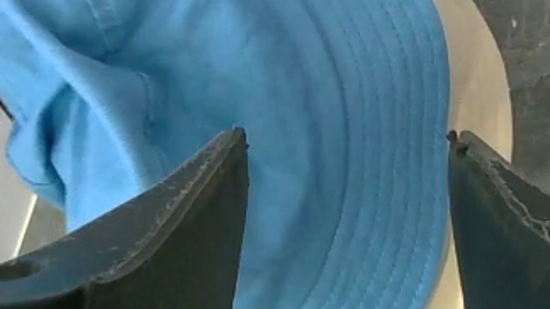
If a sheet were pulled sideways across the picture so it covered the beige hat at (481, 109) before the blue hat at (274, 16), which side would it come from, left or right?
Right.
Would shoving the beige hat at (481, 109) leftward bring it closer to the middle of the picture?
Yes.
